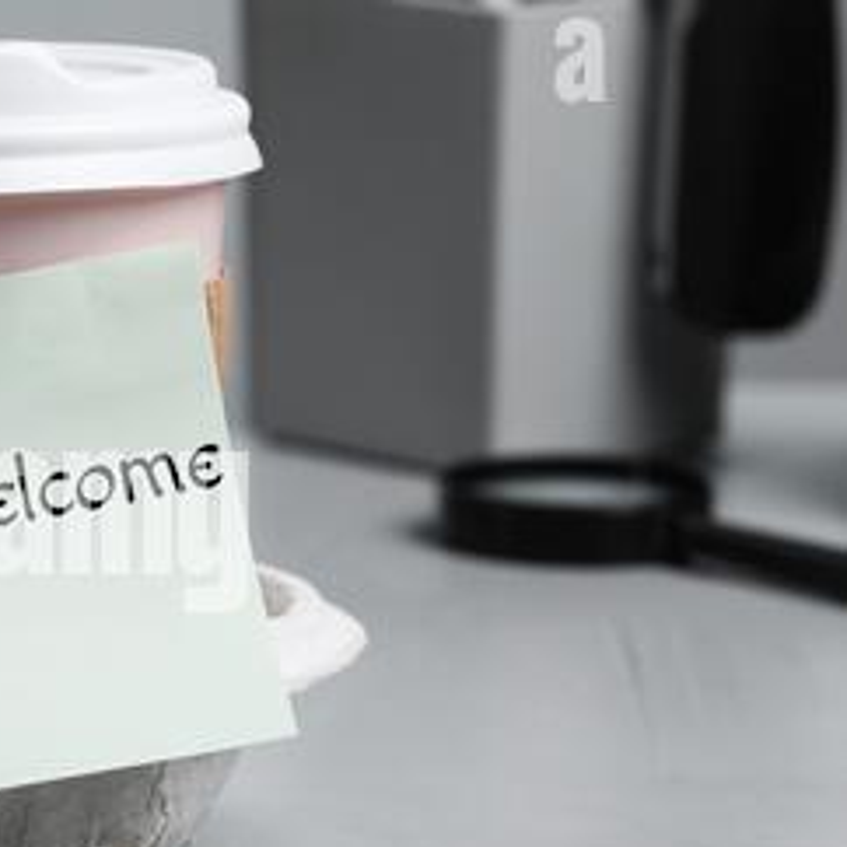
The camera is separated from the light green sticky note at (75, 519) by 743 mm.
